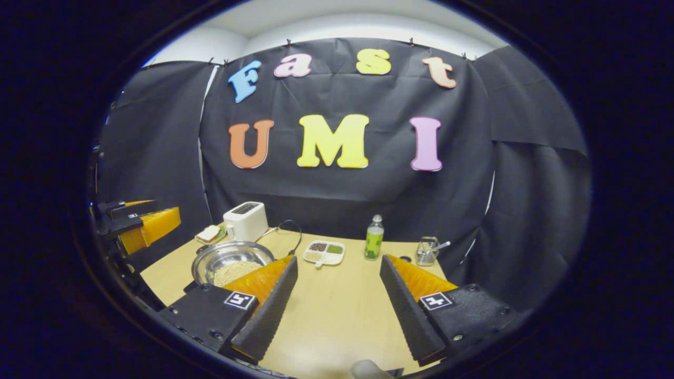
is the camera less than 89 centimetres away from point (315,302)
Write 1 for yes and 0 for no.
1
Between point (366,278) and point (463,238), which is at greater depth?
Point (463,238)
Quick one: depth of point (312,220)? No need to be exact. Don't use digits.
Eighty-nine centimetres
